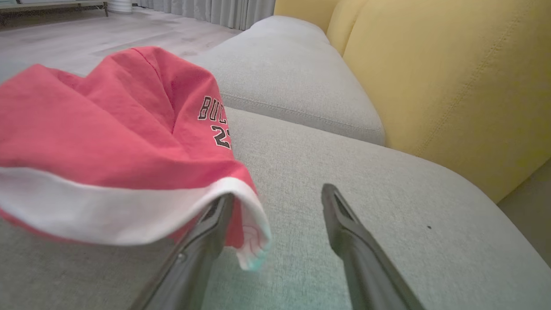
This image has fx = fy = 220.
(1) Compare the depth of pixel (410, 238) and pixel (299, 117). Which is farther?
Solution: pixel (299, 117)
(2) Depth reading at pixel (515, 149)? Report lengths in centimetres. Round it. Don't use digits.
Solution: forty-four centimetres
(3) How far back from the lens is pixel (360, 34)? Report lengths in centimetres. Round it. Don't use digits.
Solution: one hundred fourteen centimetres
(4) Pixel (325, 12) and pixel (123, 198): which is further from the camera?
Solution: pixel (325, 12)
